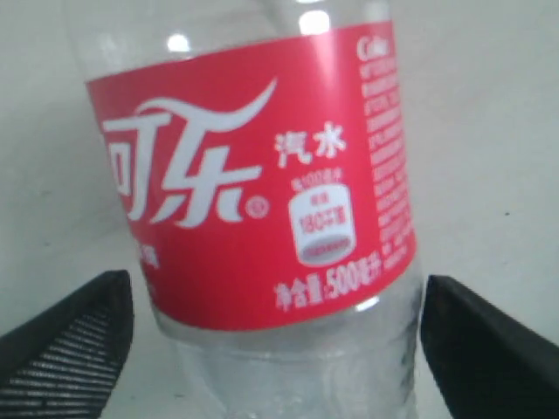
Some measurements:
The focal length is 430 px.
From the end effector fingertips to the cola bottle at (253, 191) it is 6 cm.
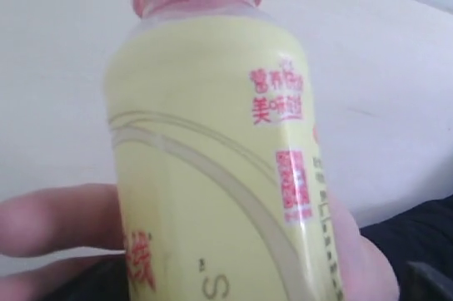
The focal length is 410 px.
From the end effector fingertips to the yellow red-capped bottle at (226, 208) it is 4 cm.
